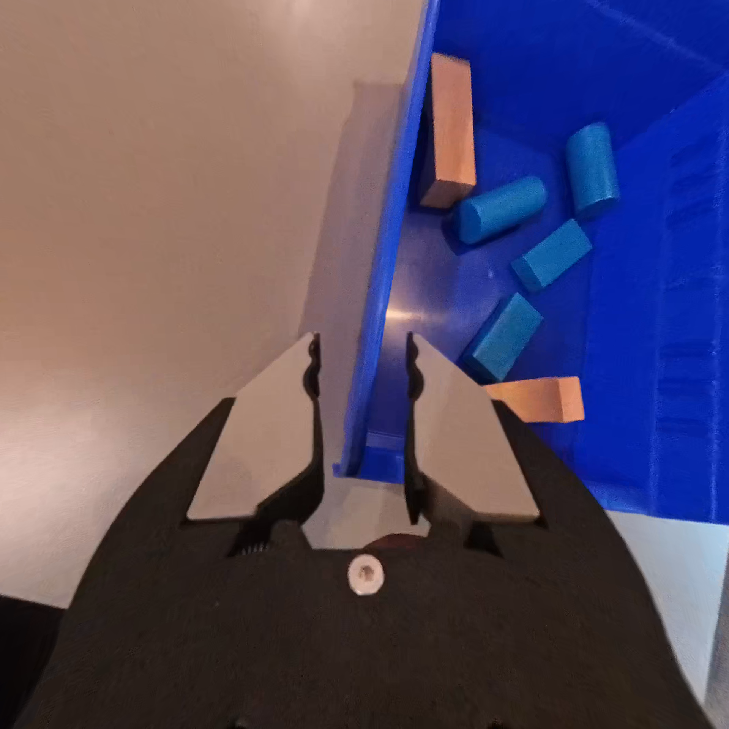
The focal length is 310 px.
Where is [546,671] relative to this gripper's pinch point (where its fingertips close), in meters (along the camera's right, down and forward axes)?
(0.024, 0.055, -0.112)

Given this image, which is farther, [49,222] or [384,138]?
[384,138]

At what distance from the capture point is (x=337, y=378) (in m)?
0.204

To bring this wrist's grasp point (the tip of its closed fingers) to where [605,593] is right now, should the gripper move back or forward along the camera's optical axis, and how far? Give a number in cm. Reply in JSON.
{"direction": "back", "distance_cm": 10.2}

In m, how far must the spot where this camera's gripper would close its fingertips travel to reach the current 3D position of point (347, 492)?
0.109

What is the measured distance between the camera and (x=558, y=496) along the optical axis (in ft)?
0.217

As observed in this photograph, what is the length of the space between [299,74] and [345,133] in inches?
1.96

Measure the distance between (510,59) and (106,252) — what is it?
28.9 cm

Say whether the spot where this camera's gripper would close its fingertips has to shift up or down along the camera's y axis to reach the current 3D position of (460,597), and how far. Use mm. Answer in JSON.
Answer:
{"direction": "down", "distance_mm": 50}

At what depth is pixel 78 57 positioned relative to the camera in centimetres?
18.4

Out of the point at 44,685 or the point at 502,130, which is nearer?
the point at 44,685

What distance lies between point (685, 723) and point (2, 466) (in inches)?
10.24

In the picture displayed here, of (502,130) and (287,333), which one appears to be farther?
(502,130)

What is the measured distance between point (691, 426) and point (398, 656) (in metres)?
0.233

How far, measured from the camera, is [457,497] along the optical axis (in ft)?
0.214

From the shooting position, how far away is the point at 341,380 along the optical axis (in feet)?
0.671

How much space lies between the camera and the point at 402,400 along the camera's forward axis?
0.211 metres

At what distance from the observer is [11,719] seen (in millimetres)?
159

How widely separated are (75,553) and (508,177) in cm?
37.9

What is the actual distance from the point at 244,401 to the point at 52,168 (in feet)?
0.681

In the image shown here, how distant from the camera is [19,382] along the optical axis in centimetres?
16.5

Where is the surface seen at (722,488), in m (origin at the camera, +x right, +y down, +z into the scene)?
(0.191, 0.066, 0.163)

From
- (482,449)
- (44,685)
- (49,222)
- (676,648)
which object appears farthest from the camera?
(676,648)

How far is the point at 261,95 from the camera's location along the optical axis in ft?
0.682

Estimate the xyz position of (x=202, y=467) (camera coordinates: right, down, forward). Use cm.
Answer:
(-3.8, 2.4, 7.1)

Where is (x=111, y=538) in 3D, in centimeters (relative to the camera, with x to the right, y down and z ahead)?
(-4.8, 3.3, 5.8)

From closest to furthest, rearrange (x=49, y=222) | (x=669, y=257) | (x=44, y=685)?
(x=44, y=685) < (x=49, y=222) < (x=669, y=257)
